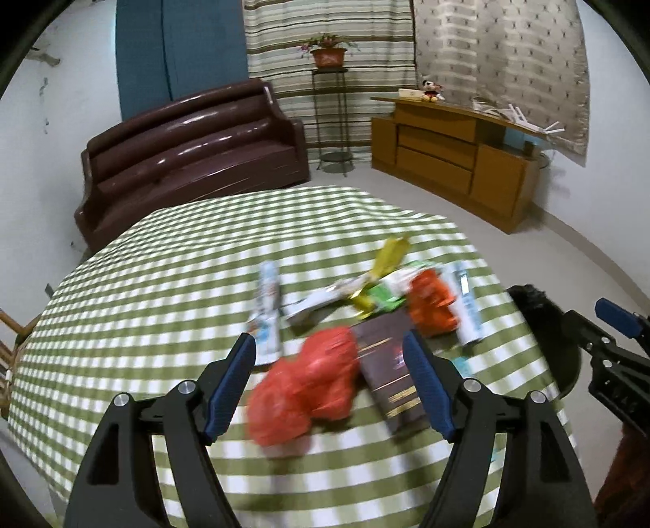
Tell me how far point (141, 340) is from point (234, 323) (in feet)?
0.380

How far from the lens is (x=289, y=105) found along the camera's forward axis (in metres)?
1.867

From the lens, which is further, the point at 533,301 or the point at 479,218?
the point at 479,218

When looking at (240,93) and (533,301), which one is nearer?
(533,301)

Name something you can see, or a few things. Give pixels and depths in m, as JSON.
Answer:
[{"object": "yellow wrapper", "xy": [390, 256], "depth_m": 0.211}, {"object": "dark brown box", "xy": [386, 366], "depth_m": 0.139}, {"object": "crumpled red bag", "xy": [305, 390], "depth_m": 0.122}, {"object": "orange bag", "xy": [431, 305], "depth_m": 0.162}, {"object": "worktop", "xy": [163, 293], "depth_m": 0.258}, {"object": "pale blue tube", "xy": [467, 305], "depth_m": 0.177}]

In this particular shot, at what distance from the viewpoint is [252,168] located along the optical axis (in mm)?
1601

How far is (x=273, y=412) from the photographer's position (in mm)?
113

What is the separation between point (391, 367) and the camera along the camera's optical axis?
5.45 inches

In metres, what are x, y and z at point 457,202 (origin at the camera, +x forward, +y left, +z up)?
(1.432, -0.845, 0.461)

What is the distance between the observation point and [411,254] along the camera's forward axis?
0.849 feet

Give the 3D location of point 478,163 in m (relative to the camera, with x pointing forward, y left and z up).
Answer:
(1.147, -0.866, 0.628)

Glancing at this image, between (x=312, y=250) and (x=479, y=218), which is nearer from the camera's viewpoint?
(x=312, y=250)

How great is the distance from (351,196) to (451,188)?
1.320m

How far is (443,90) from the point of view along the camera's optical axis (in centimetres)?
145.2

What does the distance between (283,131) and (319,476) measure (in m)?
2.042

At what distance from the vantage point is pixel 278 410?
113 mm

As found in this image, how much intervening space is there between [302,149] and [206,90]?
1066 millimetres

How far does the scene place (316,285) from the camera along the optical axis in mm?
245
